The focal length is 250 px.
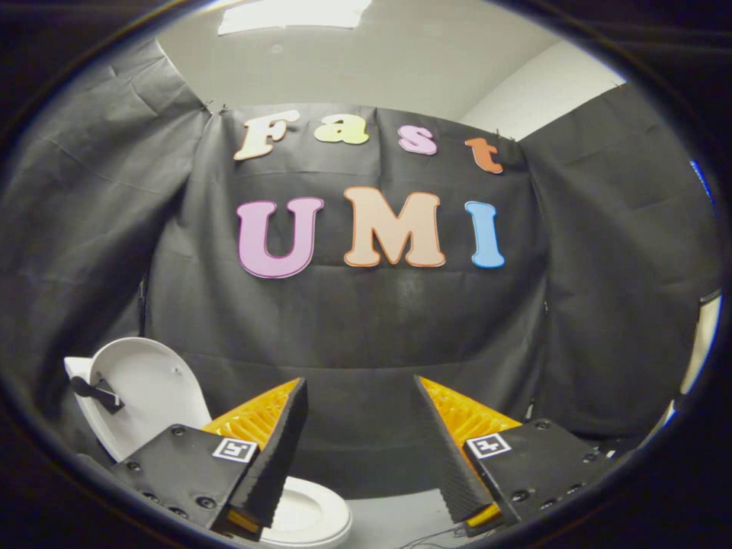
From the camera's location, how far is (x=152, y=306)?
23.21 inches

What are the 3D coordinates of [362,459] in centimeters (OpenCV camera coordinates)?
(-0.9, 68.0, 58.9)

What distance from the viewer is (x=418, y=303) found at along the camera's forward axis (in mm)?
753

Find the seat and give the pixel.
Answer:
[311,518]

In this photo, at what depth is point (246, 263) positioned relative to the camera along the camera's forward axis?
2.344 feet

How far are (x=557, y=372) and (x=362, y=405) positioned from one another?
2.466ft

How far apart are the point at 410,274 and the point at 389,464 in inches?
29.32

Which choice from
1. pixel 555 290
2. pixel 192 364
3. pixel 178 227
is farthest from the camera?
pixel 555 290

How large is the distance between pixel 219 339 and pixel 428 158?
1091 mm

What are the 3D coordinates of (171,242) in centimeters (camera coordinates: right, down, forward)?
(-67.6, -13.6, 66.9)

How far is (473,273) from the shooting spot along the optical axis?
31.64 inches

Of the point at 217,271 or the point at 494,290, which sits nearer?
the point at 217,271

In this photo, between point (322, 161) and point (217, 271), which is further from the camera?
point (322, 161)

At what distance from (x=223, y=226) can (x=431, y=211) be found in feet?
2.327

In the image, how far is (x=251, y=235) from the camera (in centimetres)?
73.4

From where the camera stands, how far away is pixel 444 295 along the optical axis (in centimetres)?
77.0

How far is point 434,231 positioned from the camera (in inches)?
31.55

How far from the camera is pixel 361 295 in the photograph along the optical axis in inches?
28.99
